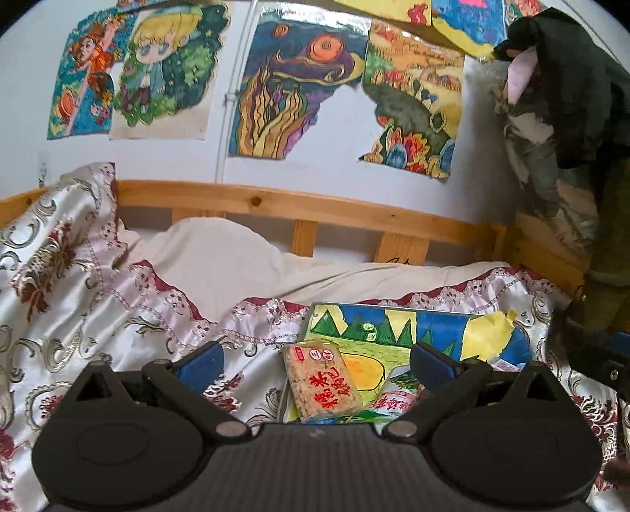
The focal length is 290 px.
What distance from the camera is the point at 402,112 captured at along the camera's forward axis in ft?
1.887

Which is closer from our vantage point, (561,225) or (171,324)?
(171,324)

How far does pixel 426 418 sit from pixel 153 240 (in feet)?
1.738

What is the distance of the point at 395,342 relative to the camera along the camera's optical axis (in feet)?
1.422

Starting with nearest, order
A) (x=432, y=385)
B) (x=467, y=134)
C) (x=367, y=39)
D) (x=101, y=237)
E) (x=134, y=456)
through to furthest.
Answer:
(x=134, y=456) → (x=432, y=385) → (x=101, y=237) → (x=367, y=39) → (x=467, y=134)

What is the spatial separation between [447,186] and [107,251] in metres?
0.738

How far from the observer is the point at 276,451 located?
0.170 feet

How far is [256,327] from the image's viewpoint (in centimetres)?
41.6

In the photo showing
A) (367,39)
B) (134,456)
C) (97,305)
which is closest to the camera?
(134,456)

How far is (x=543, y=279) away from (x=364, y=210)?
0.413 m

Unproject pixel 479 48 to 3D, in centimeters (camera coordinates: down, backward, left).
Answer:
(-60.1, -50.9, -43.1)

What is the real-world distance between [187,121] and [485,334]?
0.721 meters

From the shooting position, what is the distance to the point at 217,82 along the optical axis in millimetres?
504

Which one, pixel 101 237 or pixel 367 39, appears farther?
pixel 367 39

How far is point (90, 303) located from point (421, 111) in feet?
2.456

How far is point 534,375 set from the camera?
2.83 inches

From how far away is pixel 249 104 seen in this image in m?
0.536

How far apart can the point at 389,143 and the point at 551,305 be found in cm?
48.1

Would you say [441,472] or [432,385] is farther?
[432,385]

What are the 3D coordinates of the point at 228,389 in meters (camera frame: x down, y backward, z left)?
(0.123, -0.287, 0.096)

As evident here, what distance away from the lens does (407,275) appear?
0.558 meters

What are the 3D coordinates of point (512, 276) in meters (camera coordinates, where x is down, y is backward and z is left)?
(0.005, -0.490, -0.388)

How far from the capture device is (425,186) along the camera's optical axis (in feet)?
2.129
